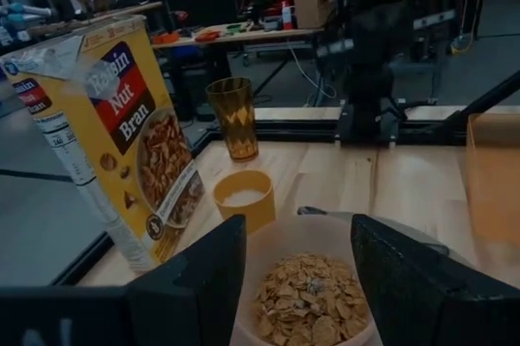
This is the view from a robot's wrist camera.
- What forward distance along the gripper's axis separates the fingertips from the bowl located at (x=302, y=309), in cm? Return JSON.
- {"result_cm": 15.7}
